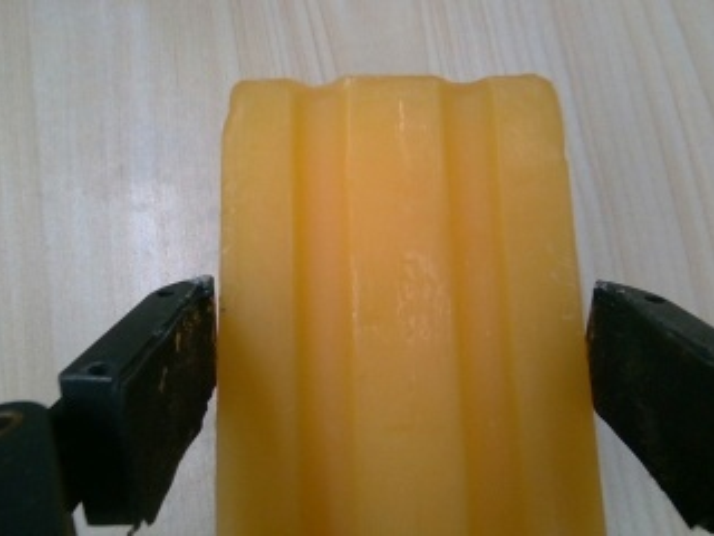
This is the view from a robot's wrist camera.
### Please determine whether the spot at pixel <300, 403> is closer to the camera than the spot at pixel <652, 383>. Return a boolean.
false

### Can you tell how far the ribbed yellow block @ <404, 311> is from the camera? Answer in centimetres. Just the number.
9.9

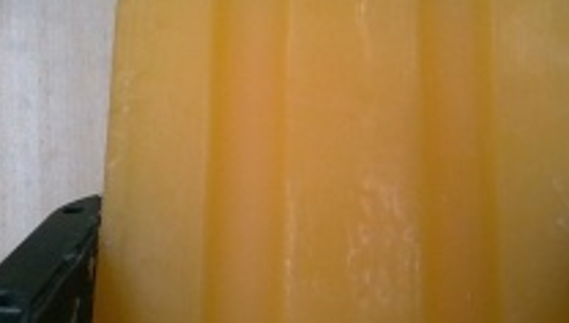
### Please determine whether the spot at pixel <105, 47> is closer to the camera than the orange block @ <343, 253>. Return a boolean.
false

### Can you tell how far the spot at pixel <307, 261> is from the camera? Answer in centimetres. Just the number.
7.6

